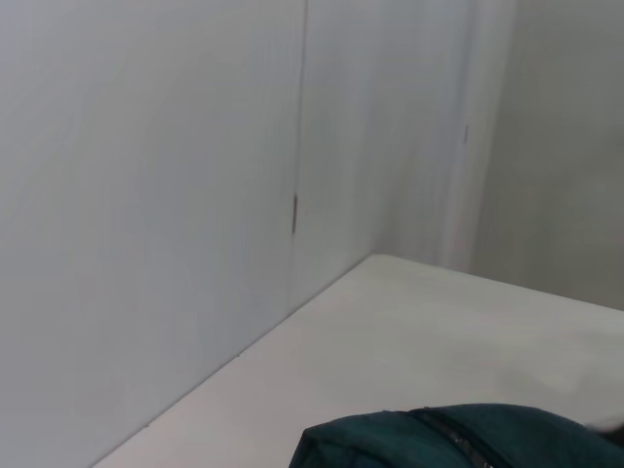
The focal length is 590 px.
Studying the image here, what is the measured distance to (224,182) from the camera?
1.580 ft

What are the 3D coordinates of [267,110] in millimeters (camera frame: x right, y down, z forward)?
(-33, -108, 512)

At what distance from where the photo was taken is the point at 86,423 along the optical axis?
16.24 inches

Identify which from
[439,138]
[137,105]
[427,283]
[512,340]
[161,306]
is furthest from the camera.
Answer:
[439,138]

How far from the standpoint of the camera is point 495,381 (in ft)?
1.947

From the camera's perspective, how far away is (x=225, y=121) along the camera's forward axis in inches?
18.18

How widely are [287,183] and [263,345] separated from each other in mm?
168

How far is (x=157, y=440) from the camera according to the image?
46.6 cm

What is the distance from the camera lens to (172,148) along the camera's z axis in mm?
415

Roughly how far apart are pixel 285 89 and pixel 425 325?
1.063 feet

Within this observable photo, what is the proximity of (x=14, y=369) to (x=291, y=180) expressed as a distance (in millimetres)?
310

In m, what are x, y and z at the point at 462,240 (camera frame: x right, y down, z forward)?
(0.364, 0.009, 1.384)

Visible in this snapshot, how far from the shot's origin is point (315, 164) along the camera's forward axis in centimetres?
61.8

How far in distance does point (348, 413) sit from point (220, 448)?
11.8 centimetres

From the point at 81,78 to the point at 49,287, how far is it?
122mm

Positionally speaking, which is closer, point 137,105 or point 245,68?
point 137,105

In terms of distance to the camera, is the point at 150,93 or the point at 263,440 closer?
the point at 150,93

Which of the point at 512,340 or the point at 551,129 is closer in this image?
the point at 512,340

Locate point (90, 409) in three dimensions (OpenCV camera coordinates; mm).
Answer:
(-148, 119, 412)

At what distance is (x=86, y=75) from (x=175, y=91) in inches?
3.01

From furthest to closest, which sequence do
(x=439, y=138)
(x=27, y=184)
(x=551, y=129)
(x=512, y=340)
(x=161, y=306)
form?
(x=551, y=129) → (x=439, y=138) → (x=512, y=340) → (x=161, y=306) → (x=27, y=184)

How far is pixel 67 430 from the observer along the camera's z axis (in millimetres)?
398

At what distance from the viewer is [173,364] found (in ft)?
1.598
